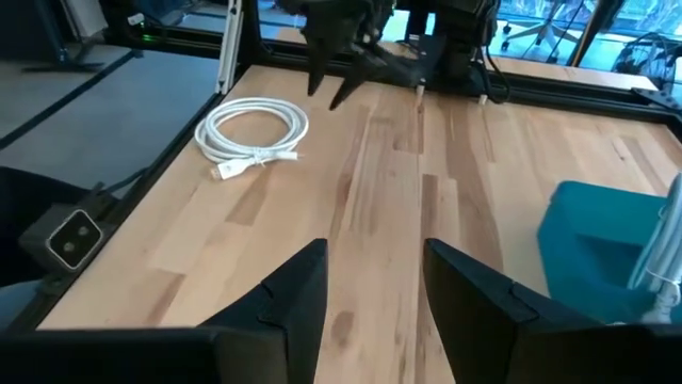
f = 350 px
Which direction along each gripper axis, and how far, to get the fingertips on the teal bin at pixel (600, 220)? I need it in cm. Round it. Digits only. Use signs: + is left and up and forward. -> [-27, -11, 25]
